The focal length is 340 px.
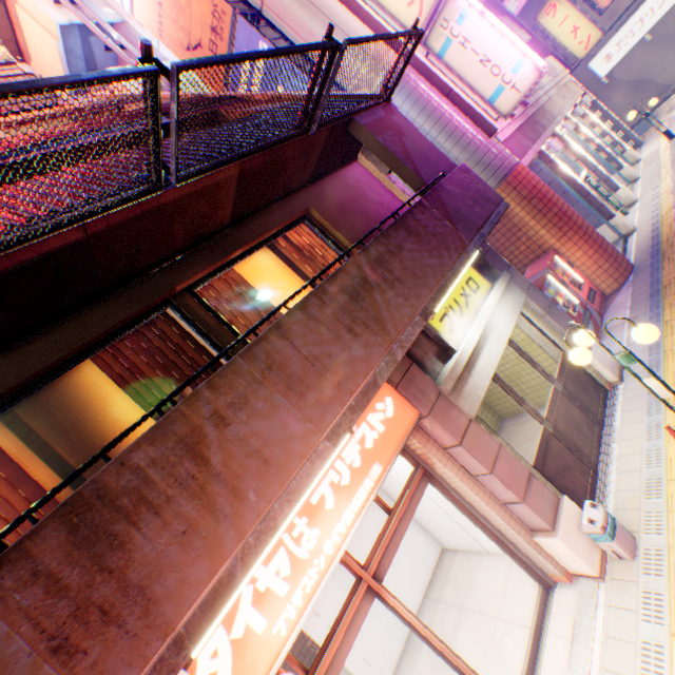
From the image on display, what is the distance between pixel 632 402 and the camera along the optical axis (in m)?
6.34

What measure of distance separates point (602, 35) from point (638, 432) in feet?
70.2

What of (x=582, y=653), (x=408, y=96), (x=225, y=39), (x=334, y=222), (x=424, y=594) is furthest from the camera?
(x=225, y=39)

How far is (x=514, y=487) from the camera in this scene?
4715 mm

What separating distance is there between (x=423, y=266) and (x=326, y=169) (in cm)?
335

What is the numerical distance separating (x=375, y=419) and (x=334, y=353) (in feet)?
4.81

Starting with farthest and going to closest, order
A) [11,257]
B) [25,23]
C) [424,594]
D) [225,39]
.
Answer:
1. [25,23]
2. [225,39]
3. [424,594]
4. [11,257]

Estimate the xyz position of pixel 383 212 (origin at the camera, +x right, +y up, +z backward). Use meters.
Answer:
(0.96, 2.61, -7.04)

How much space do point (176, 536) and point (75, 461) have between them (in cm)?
239

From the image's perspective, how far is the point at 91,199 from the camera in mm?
2945

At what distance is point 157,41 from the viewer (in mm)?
13312

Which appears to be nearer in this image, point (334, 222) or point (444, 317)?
point (444, 317)

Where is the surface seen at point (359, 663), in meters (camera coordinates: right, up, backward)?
(0.38, -5.77, -5.96)

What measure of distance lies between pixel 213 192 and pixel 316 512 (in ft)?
13.2

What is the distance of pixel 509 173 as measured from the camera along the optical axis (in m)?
9.70

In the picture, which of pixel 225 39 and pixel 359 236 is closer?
pixel 359 236

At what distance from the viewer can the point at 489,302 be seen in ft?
20.5

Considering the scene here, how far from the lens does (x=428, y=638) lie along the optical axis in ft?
13.3

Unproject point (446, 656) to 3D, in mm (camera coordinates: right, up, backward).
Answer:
(1318, -3851, -4074)

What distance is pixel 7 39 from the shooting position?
640 inches

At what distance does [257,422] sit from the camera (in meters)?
2.81

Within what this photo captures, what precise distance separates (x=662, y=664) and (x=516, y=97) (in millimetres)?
12057

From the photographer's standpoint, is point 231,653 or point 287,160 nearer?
point 231,653
